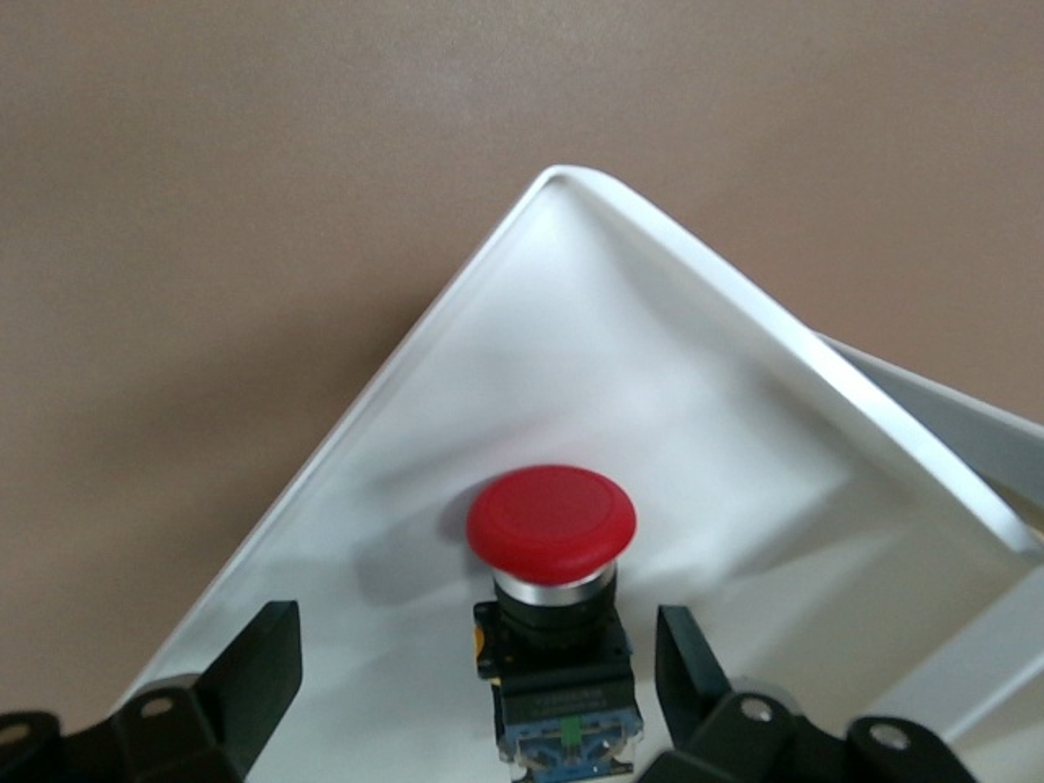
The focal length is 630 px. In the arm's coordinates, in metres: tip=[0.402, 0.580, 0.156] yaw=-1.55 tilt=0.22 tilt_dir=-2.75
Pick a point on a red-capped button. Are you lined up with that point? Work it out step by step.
Red-capped button: at (548, 522)
Spot straight below the gripper: (481, 559)
Error right in the image ≈ 0.018 m
Error up in the image ≈ 0.023 m
Image right, in the arm's axes = (cos(yaw), sin(yaw)) = (cos(-1.55), sin(-1.55)) = (0.021, -1.000)
Image up, in the arm's axes = (-sin(yaw), cos(yaw)) = (1.000, 0.021)
Move = error right × image right + error up × image up = 0.018 × (0.021, -1.000) + 0.023 × (1.000, 0.021) = (0.023, -0.018) m
Target = tip + move = (0.402, 0.580) + (0.023, -0.018) = (0.425, 0.562) m
Distance to move = √(0.023² + (-0.018)²) = 0.029 m
Lined up (within 0.02 m)? 0.029 ≥ 0.02, so no
